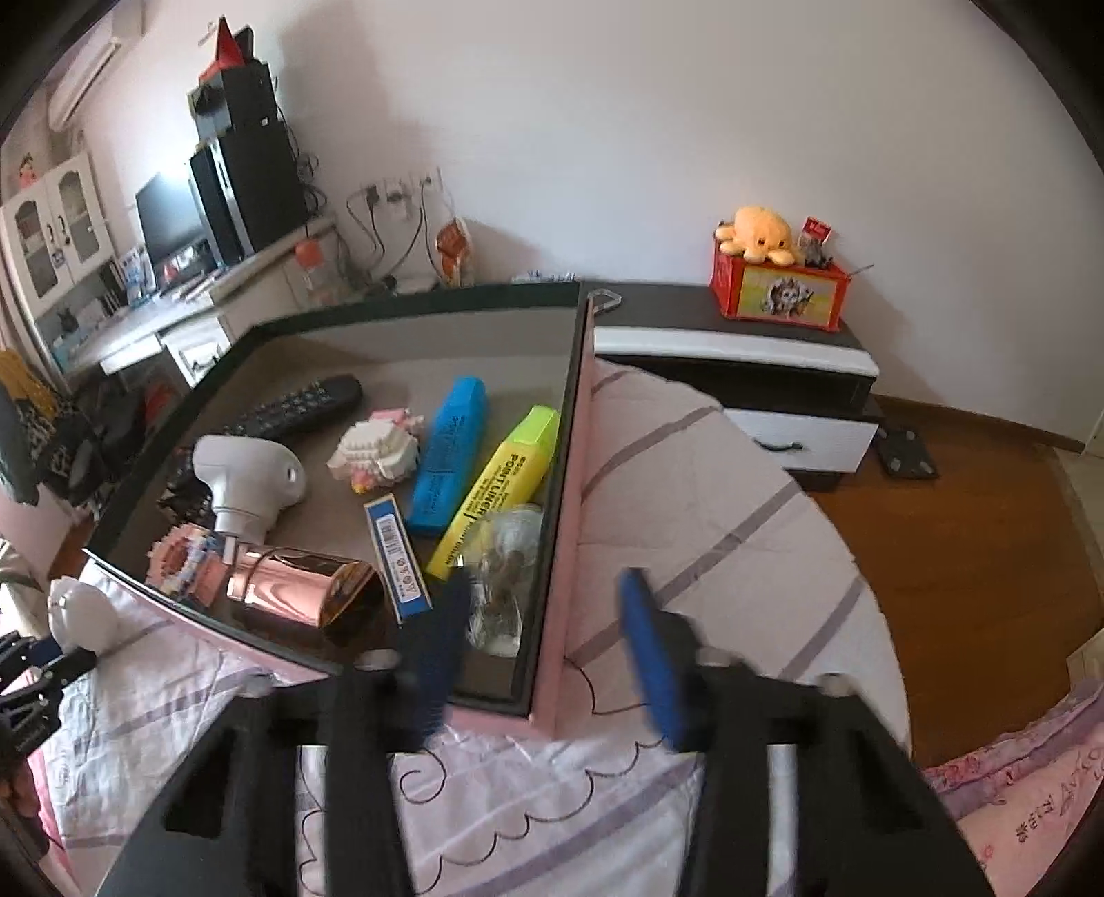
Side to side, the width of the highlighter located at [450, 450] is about twenty-seven millimetres.
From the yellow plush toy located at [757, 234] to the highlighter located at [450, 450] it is nine hundred four millimetres.
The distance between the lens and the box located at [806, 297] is eight hundred four millimetres.
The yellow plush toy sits seven hundred forty-four millimetres from the camera.
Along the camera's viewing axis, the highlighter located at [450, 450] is two hundred seven millimetres out.
